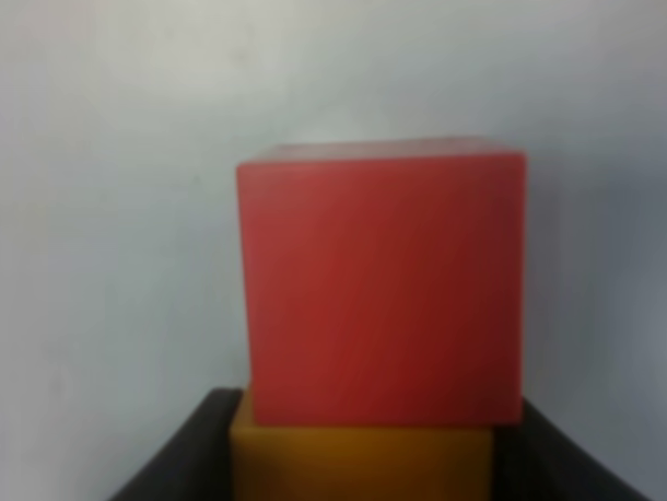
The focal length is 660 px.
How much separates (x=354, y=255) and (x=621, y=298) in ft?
0.223

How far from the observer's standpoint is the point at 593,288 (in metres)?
0.131

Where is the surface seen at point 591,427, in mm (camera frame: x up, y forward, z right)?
(-36, 136, 53)

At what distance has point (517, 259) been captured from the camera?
0.090 metres

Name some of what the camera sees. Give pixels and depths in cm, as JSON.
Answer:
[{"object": "orange block", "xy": [361, 468], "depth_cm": 9.9}, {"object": "red block", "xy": [383, 310], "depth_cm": 9.2}]

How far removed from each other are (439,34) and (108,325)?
8.4 centimetres

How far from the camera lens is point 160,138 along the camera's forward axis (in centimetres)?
12.4

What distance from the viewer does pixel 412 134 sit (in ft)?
0.410

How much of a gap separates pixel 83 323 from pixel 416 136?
7.5cm

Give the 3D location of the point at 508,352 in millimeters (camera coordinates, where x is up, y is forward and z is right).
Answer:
(-14, 93, 25)

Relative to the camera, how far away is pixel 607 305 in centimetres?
13.1

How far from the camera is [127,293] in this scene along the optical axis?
13.0 cm

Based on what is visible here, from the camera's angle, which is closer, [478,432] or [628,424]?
[478,432]

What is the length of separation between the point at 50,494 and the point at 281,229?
0.090 m

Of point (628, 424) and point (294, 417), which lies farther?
point (628, 424)

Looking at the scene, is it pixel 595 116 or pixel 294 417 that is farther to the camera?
pixel 595 116

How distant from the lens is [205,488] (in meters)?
0.088

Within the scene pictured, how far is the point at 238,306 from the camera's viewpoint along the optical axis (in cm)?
13.1
